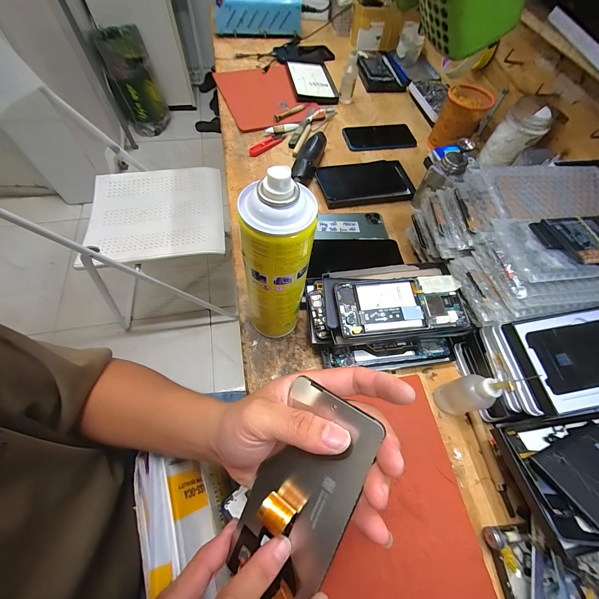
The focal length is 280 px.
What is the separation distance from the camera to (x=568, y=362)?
0.292 metres

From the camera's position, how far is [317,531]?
24.5cm

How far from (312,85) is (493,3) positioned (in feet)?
1.774

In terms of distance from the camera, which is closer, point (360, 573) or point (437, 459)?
point (360, 573)

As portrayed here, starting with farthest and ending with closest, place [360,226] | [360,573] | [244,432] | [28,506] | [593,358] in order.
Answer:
[360,226], [593,358], [360,573], [28,506], [244,432]

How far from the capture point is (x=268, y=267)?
0.236 metres

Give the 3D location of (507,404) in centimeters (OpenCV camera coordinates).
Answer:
(23.3, 11.8, 30.7)

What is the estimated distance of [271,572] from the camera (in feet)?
0.582

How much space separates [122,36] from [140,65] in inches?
4.13

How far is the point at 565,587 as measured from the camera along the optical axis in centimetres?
26.2

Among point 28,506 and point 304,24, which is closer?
point 28,506

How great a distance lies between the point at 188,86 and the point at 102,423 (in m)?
2.308

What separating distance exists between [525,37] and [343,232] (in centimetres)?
47.3

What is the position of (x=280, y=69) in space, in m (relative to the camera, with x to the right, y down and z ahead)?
(-0.047, -0.574, 0.694)

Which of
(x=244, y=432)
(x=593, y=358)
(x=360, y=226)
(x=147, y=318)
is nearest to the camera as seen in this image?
(x=244, y=432)

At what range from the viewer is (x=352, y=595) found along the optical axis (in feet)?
0.817

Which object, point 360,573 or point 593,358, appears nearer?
point 360,573

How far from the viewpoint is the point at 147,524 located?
291mm

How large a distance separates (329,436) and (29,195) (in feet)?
5.603

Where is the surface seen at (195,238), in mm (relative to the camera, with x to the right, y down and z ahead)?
(-295, -171, 786)

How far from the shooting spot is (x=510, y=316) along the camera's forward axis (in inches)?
11.73

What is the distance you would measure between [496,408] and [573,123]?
1.532 feet

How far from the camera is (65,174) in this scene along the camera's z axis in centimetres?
118.5
